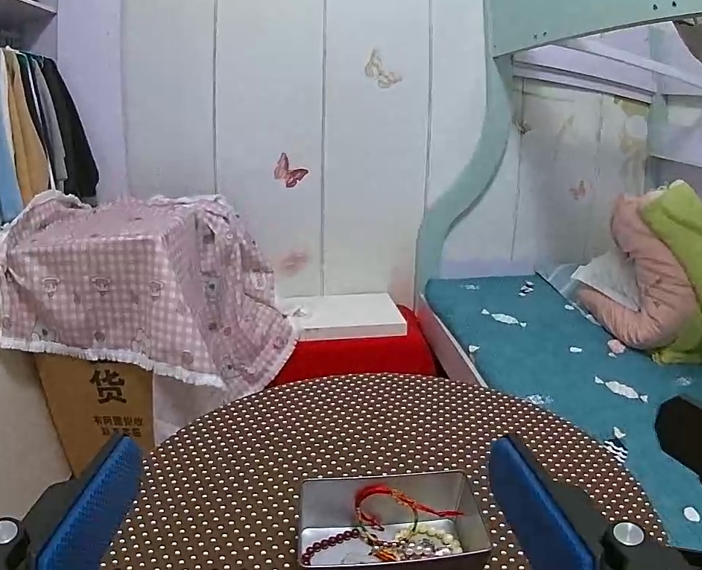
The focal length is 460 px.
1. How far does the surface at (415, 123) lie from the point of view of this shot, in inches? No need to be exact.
65
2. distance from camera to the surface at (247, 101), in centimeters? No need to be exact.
154
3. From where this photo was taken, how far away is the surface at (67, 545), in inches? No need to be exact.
3
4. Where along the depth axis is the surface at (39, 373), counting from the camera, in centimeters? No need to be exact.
102
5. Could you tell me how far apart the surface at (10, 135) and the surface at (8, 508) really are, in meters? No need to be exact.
1.00
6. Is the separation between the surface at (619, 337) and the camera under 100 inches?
yes
